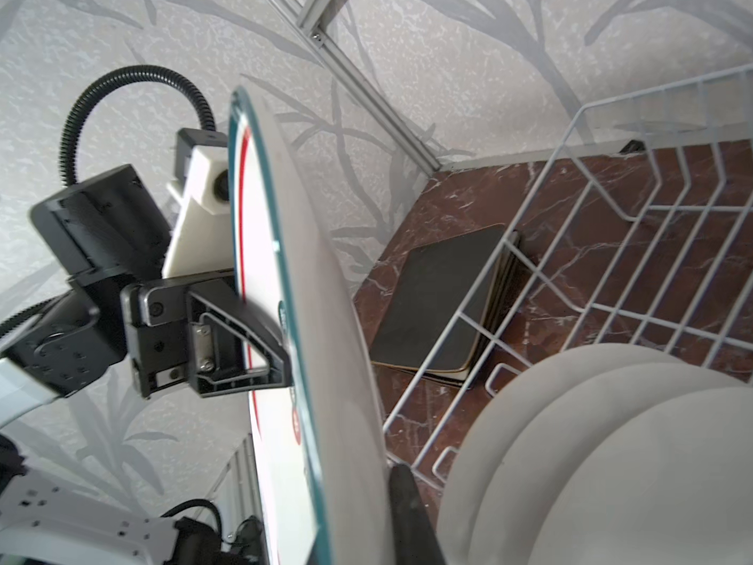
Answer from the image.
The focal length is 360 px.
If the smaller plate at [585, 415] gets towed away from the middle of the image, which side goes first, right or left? right
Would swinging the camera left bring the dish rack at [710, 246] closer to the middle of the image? no
